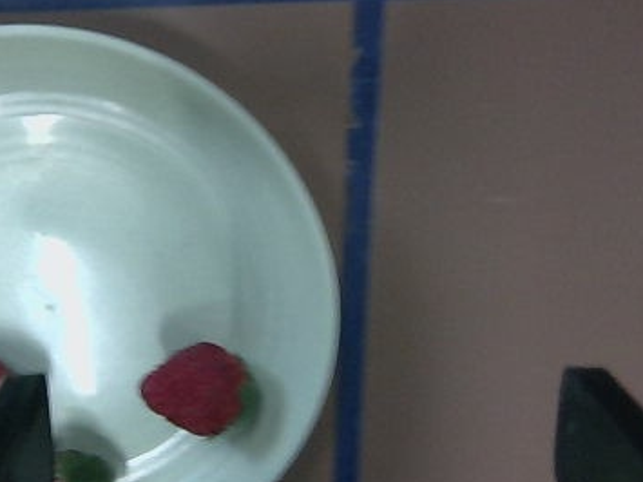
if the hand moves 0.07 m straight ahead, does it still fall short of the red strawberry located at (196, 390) Yes.
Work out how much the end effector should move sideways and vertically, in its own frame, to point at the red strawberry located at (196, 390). Left 0.029 m and down 0.048 m.
